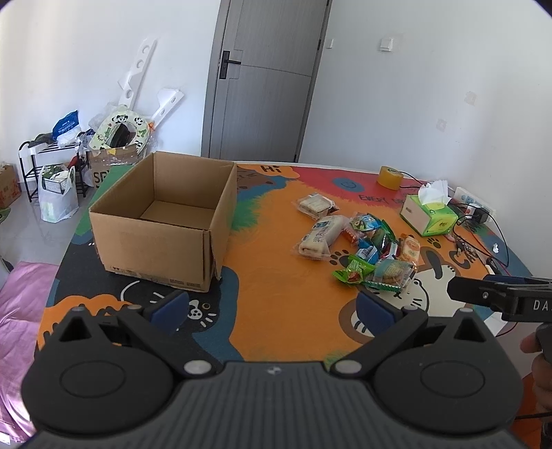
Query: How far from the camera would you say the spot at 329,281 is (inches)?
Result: The depth is 14.7 inches.
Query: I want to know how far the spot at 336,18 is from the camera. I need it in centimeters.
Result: It's roughly 146.4 centimeters from the lens.
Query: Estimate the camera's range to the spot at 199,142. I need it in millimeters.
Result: Close to 1943 millimeters.
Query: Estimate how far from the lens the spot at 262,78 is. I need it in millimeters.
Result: The depth is 1787 millimeters.
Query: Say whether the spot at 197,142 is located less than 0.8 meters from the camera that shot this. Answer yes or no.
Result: no
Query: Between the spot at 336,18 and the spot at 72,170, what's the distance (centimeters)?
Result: About 227.0 centimeters apart.
